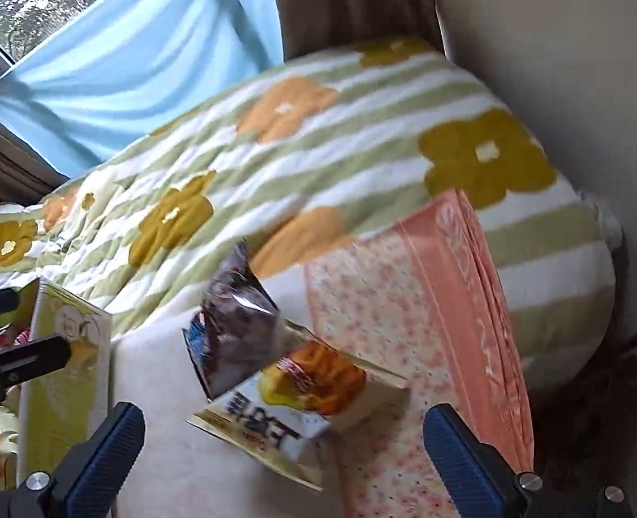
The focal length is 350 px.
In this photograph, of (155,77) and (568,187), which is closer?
(568,187)

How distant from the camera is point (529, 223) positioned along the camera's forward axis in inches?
18.58

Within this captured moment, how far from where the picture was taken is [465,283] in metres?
0.28

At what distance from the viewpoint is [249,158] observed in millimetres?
795

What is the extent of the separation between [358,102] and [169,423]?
78.1 centimetres

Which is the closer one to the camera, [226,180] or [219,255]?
[219,255]

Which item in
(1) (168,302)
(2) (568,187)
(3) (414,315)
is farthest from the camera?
(1) (168,302)

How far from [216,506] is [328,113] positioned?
2.668 ft

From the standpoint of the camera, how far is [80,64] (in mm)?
976

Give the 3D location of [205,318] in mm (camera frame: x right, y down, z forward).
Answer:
(-94, 49, 277)

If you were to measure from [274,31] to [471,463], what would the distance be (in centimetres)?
143.0

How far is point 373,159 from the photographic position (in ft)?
2.18

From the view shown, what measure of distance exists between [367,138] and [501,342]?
0.58 m

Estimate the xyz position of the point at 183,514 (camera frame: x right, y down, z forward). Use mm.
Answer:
(-122, 234, 239)

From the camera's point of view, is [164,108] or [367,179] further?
[164,108]

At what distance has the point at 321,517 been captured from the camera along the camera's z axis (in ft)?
0.71

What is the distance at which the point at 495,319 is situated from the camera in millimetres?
228

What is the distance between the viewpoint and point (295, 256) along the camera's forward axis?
59.4 cm

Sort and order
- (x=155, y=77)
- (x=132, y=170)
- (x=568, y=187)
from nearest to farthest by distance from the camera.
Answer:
(x=568, y=187) → (x=132, y=170) → (x=155, y=77)

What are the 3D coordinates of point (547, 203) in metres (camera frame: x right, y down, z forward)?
(0.373, -0.104, 0.473)

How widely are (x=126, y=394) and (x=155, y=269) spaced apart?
416mm

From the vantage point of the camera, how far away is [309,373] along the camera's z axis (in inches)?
8.97

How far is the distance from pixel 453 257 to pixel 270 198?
1.494 feet
